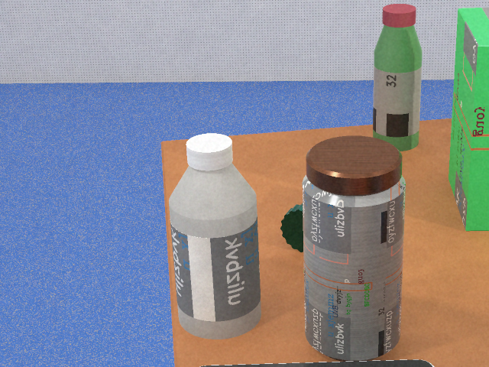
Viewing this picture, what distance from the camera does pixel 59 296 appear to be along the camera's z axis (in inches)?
88.10

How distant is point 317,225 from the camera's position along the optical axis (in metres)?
0.62

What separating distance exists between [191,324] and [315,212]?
0.447 ft

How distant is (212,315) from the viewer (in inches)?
26.78

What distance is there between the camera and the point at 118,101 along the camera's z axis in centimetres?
326.2

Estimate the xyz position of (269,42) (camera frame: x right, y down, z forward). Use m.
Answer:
(0.082, -0.465, 3.304)

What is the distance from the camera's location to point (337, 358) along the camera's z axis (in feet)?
2.15

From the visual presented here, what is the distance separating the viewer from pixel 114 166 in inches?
111.27

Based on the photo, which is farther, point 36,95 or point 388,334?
point 36,95

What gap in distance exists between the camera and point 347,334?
25.32 inches

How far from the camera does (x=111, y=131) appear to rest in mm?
3043

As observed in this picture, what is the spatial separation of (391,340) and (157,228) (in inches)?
73.47

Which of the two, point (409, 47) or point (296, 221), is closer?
point (296, 221)

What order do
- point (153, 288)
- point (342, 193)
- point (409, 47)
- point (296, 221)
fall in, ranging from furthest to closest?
point (153, 288) > point (409, 47) > point (296, 221) > point (342, 193)

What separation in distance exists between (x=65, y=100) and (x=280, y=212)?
253.5 cm

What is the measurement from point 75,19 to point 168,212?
258.1cm

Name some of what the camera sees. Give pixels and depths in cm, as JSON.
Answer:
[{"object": "bottle", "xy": [215, 243], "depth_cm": 65.4}]

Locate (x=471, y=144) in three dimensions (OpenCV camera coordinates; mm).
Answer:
(175, -30, 771)
